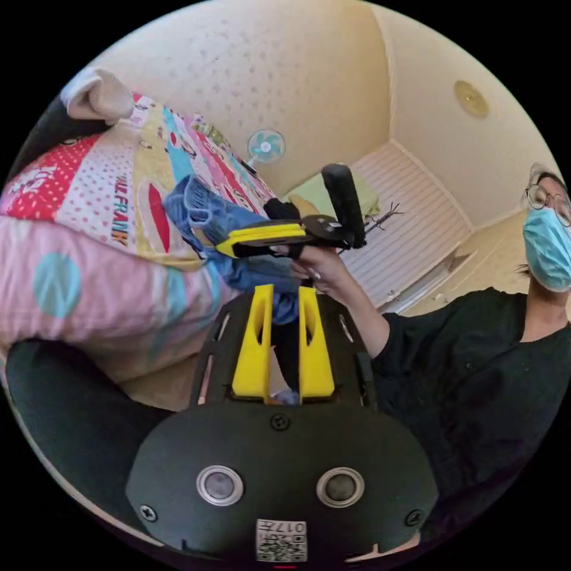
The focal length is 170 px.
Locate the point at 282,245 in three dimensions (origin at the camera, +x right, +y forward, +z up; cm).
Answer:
(-1.0, 20.6, 5.7)

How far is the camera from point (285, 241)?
20.5cm

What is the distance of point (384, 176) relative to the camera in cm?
216.6

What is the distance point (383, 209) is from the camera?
2.226m

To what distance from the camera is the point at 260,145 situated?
132.2 centimetres

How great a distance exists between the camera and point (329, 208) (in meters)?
2.201

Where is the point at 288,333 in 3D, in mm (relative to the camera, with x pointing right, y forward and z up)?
(-5, 623, -161)

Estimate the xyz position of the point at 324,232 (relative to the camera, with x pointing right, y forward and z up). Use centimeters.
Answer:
(4.6, 21.2, 7.7)

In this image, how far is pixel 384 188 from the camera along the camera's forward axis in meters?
2.191

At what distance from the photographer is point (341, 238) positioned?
211mm

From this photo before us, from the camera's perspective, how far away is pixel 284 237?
0.682ft

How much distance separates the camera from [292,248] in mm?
211
